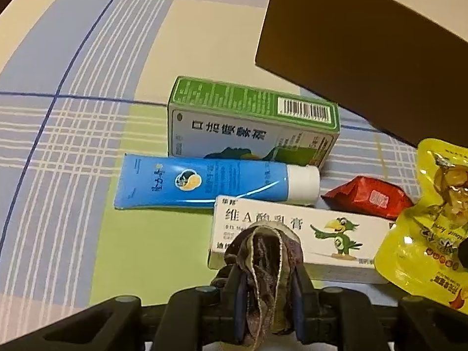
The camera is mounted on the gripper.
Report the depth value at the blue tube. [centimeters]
The depth of the blue tube is 25.0 cm.
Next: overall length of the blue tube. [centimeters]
The span of the blue tube along its longest direction is 12.0 cm.
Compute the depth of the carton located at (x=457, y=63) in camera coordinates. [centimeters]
The range from the camera to the carton located at (x=457, y=63) is 24.8 cm.
